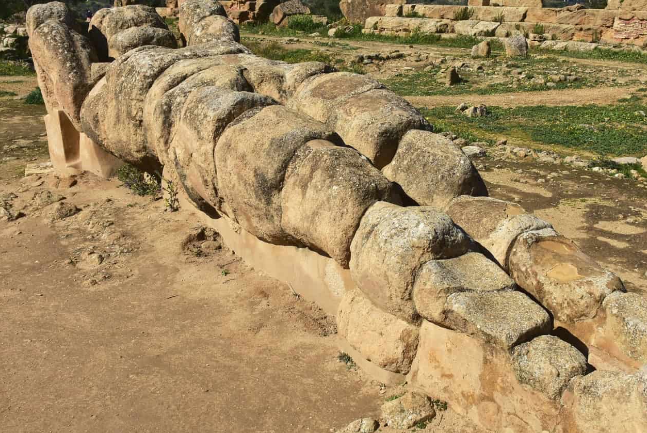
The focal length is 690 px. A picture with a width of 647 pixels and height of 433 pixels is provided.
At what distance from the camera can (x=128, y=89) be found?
7.55 metres

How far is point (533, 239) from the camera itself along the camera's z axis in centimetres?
497

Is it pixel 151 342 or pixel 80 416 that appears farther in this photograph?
pixel 151 342

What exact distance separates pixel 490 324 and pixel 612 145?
24.7 feet

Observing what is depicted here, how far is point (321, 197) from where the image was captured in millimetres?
5143

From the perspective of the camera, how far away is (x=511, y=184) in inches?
361

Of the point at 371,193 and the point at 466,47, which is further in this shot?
the point at 466,47

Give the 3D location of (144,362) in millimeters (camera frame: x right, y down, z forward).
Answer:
(-1369, 1107, 5413)

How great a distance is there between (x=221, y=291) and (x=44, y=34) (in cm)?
462

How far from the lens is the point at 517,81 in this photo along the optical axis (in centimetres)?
1605

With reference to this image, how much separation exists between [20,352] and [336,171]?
289cm

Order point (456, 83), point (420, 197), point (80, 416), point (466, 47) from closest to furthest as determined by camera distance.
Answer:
1. point (80, 416)
2. point (420, 197)
3. point (456, 83)
4. point (466, 47)

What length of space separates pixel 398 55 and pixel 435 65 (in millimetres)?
1603

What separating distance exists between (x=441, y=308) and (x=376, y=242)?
651mm

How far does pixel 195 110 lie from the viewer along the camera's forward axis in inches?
250

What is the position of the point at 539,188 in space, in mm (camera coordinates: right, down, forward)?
(2853, -375, 8970)

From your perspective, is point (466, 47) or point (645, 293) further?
point (466, 47)

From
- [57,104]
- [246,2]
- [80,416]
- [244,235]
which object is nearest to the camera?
[80,416]

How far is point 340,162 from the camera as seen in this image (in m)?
5.21

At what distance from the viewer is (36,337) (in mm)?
5834

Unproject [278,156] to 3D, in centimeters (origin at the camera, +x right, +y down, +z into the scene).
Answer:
(-35, -48, 548)

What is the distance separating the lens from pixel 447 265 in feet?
14.8

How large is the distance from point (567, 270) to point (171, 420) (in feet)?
9.31
